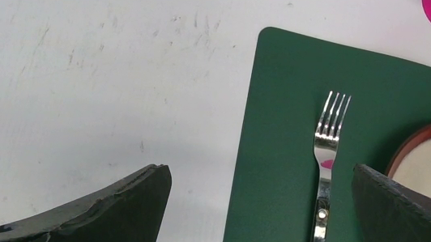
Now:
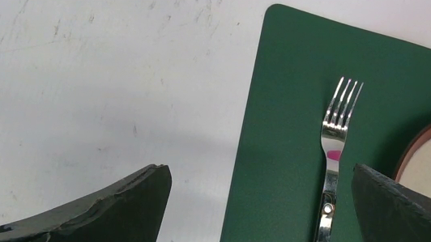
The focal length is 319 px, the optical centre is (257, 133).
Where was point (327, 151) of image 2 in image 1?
[320, 160]
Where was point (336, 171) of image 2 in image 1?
[329, 178]
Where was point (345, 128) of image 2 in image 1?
[336, 138]
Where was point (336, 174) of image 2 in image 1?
[329, 181]
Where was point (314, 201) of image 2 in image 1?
[309, 207]
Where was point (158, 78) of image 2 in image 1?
[162, 98]
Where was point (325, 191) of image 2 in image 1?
[319, 197]
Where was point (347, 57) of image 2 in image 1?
[336, 72]
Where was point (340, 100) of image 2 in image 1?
[330, 113]
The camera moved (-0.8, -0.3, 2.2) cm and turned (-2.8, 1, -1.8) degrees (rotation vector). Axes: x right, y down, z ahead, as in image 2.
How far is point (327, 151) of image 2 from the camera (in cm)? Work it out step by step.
Same point in image 1: (320, 160)
Lens distortion: small
Corrected for the turn = (320, 160) rotated by (2.8, -1, 1.8) degrees = (313, 146)
Disparity in x = 313 - 327 = -14 px
Pixels from centre = 313 - 257 = 56 px
Depth = (focal length * move right - pixels from centre * move ahead) / disparity = (319 * (-0.8) - 56 * 2.2) / (-14) = (-255.2 - 123.2) / (-14) = -378.4 / (-14) = 27.0 cm
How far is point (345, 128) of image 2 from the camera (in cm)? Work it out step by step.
Same point in image 1: (336, 138)
Lens distortion: small
Corrected for the turn = (336, 138) rotated by (2.8, -1, 1.8) degrees = (330, 125)
Disparity in x = 330 - 345 = -15 px
Pixels from centre = 330 - 257 = 73 px
Depth = (focal length * move right - pixels from centre * move ahead) / disparity = (319 * (-0.8) - 73 * 2.2) / (-15) = (-255.2 - 160.6) / (-15) = -415.8 / (-15) = 27.7 cm
